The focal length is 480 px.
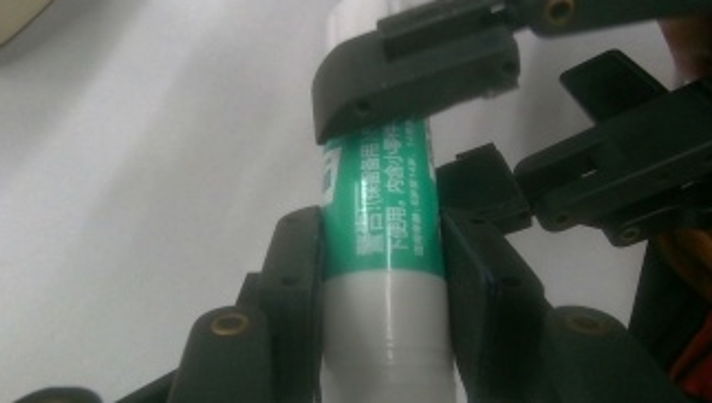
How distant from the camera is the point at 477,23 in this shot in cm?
10.6

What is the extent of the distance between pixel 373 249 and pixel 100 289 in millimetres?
120

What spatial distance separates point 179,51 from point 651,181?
16.9 centimetres

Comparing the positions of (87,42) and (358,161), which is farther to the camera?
(87,42)

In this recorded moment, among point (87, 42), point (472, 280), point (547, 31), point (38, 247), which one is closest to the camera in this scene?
point (472, 280)

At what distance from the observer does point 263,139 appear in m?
0.19

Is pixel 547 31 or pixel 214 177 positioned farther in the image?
pixel 214 177

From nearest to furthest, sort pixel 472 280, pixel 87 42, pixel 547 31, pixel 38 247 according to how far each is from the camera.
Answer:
pixel 472 280, pixel 547 31, pixel 38 247, pixel 87 42

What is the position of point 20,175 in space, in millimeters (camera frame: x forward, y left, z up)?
(161, 117, 9)

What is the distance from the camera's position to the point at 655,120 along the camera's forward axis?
12.9 centimetres

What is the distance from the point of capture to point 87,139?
0.17 meters

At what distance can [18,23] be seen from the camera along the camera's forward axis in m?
0.17

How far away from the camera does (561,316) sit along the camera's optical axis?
6.2cm

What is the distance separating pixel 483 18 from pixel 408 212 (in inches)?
1.99

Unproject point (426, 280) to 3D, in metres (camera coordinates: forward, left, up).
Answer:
(0.078, -0.011, -0.013)

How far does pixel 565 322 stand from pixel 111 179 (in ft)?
0.52

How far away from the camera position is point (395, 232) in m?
0.08

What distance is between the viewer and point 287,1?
0.688 ft

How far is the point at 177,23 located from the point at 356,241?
0.16m

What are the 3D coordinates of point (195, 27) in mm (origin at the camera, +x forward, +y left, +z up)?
(195, 66, 71)

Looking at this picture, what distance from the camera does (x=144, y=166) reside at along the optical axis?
17.3 cm

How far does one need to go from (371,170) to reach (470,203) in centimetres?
5.5
